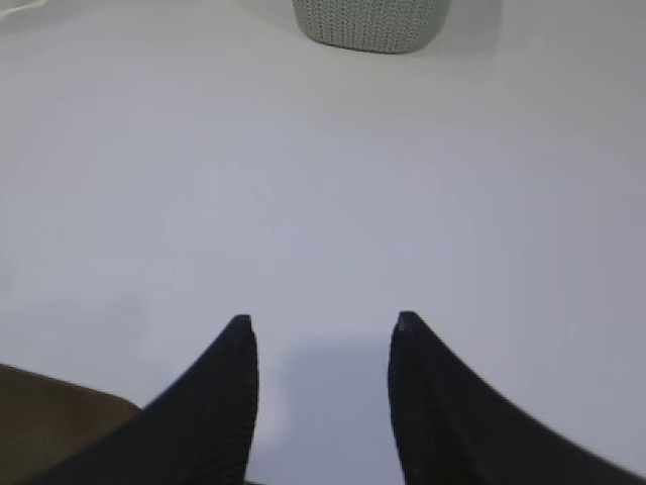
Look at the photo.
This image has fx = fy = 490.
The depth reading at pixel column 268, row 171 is 15.7 inches.
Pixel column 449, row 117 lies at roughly 17.0 inches from the camera.
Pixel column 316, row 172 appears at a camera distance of 15.7 inches.
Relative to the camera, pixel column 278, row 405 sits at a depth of 12.1 inches.
